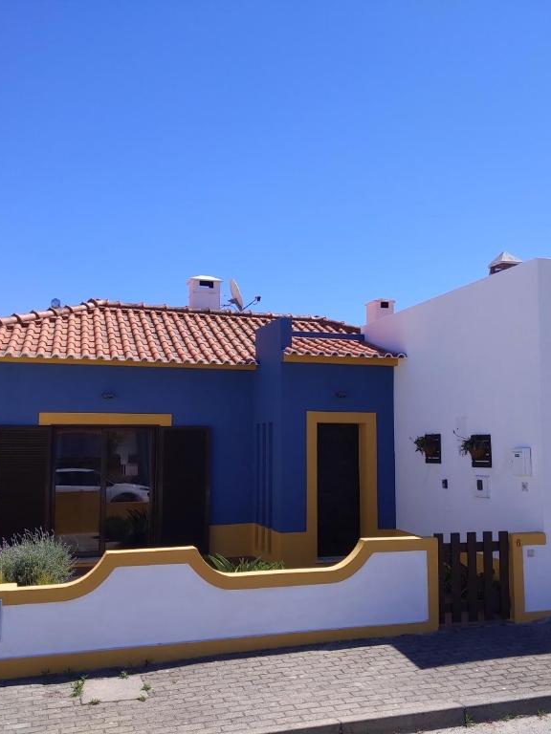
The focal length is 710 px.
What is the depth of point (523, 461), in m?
8.89
